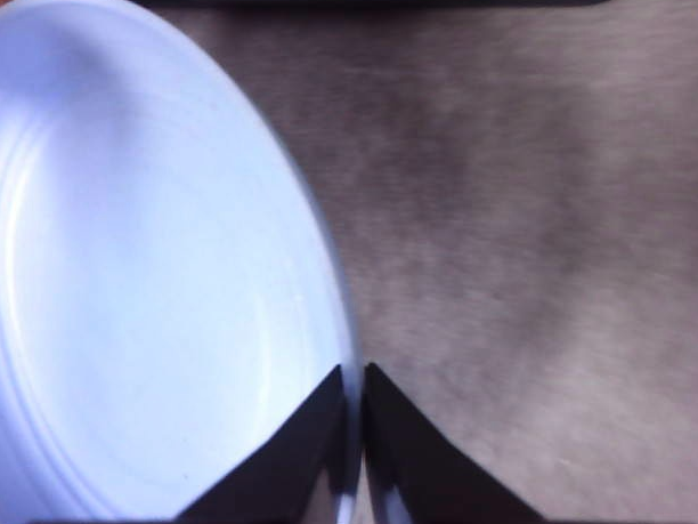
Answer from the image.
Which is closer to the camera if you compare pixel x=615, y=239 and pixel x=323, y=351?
pixel x=323, y=351
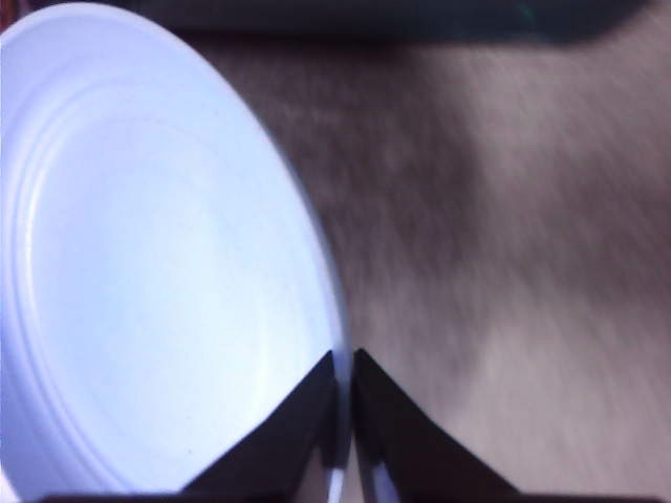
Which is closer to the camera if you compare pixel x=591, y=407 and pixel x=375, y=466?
pixel x=375, y=466
